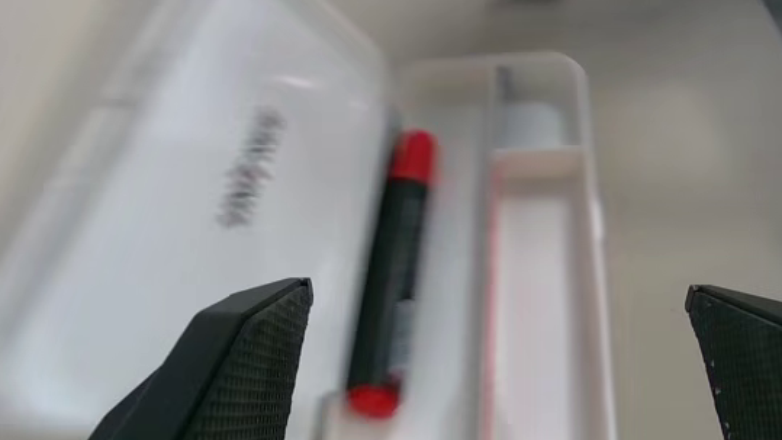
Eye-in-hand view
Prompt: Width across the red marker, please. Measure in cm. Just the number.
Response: 1.7

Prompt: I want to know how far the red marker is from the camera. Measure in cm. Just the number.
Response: 19.3

